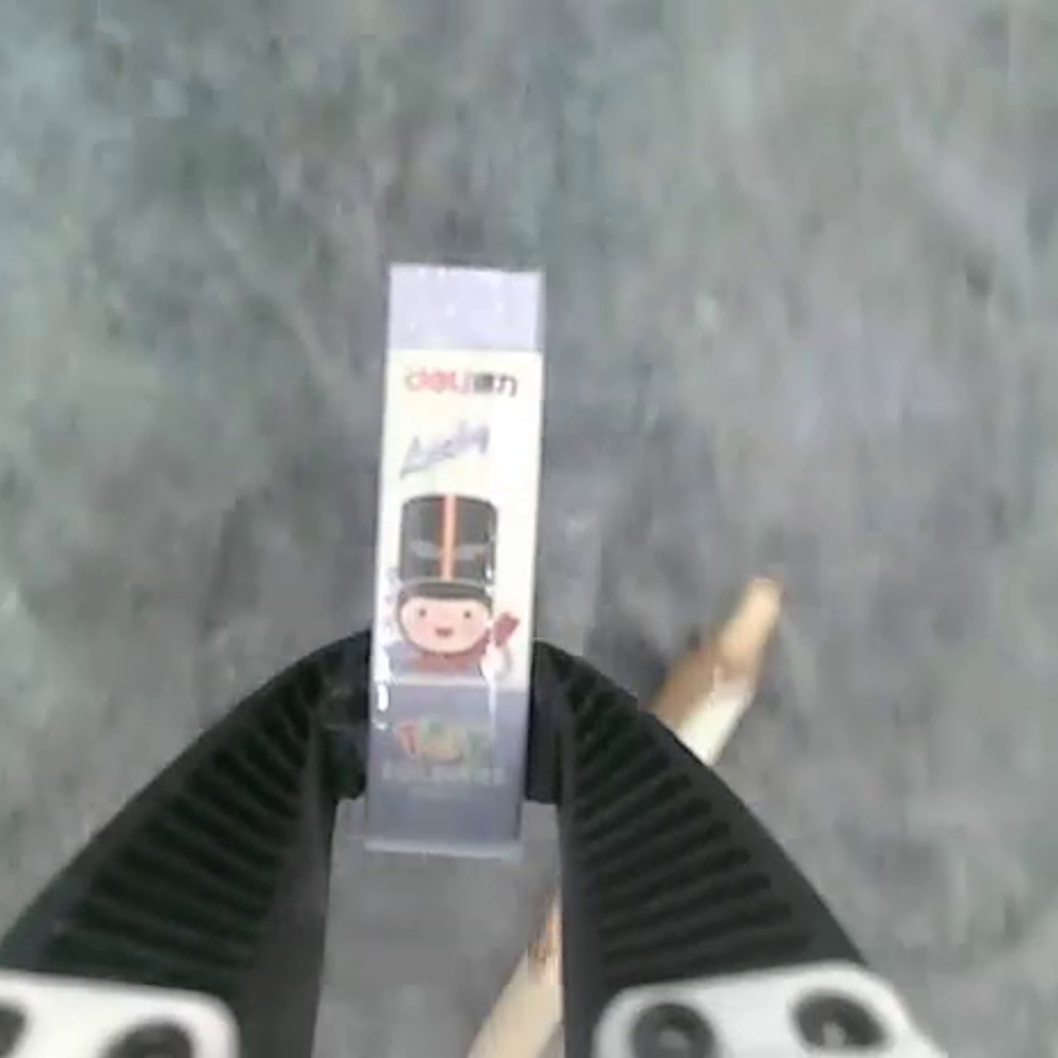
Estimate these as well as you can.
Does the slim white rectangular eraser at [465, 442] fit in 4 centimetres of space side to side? yes
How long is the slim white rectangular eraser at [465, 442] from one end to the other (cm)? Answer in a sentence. My estimate is 6.8 centimetres.
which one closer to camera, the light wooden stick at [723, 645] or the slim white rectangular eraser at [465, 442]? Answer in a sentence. The nearer one is the slim white rectangular eraser.
